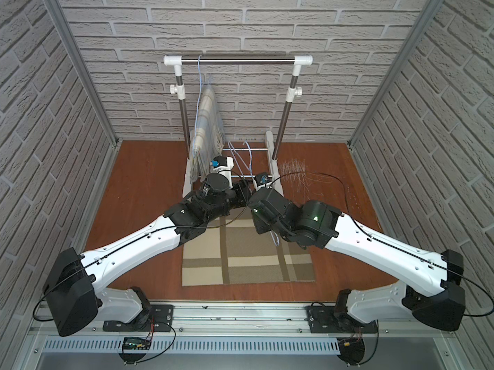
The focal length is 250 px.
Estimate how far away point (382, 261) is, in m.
0.432
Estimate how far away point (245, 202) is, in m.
0.635
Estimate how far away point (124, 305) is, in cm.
57.3
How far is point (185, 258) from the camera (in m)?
0.862
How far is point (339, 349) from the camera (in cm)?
71.7
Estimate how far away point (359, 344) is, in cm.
73.2
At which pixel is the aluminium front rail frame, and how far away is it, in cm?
(276, 336), 71.4 cm
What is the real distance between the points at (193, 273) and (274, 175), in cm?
49.6
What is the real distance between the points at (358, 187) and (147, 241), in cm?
92.8
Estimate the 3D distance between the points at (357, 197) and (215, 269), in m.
0.647
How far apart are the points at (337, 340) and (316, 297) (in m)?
0.118
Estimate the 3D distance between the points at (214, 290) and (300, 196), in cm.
50.2
